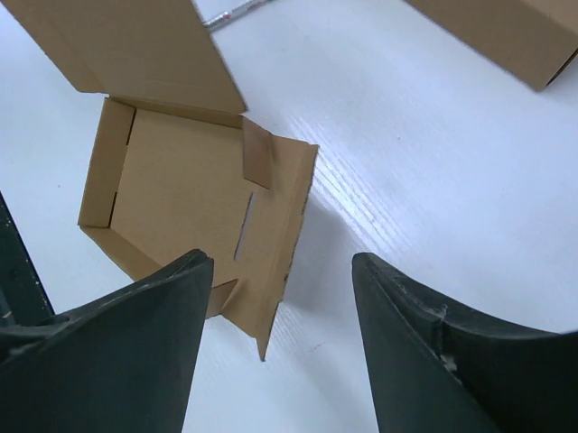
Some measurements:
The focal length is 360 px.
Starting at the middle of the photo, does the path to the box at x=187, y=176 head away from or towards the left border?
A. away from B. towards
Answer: B.
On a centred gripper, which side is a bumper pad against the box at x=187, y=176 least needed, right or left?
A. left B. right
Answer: B.
